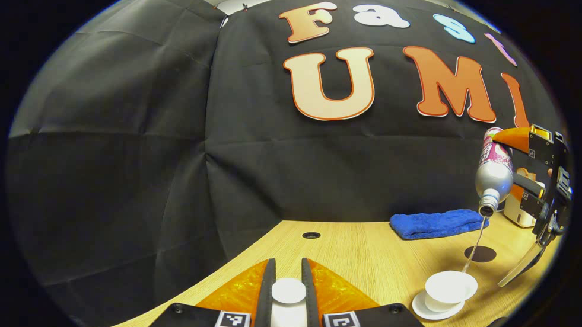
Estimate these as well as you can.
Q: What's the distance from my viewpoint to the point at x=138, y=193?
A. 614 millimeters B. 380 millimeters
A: B
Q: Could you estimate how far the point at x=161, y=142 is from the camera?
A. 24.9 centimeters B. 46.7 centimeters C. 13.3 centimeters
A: B
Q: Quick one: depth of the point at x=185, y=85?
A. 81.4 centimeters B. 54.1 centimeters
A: B
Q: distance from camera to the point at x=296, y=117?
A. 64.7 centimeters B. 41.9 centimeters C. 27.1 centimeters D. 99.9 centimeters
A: A
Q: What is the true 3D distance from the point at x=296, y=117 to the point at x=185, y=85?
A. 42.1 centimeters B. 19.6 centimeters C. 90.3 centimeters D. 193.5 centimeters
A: A
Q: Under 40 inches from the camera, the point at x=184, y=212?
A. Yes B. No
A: A
